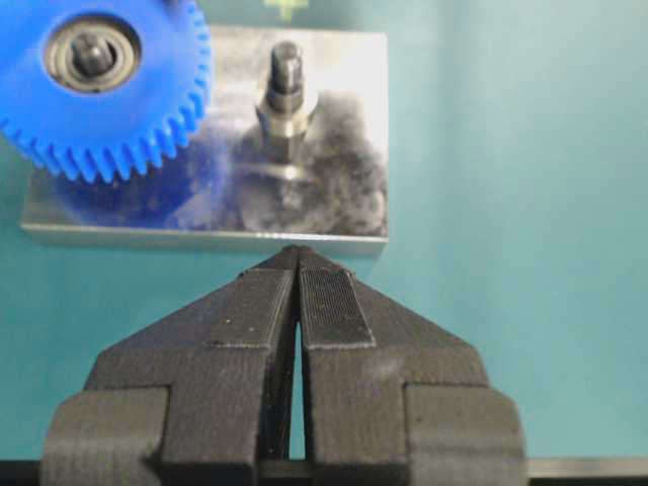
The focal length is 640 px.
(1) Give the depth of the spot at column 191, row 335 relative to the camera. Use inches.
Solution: 3.6 in
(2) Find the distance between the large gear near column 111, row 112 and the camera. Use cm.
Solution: 22.7 cm
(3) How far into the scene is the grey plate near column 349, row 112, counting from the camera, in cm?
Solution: 28.6 cm
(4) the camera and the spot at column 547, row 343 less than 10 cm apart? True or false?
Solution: false
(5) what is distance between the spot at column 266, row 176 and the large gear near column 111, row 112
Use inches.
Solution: 2.8 in
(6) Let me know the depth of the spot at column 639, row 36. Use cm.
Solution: 33.4 cm
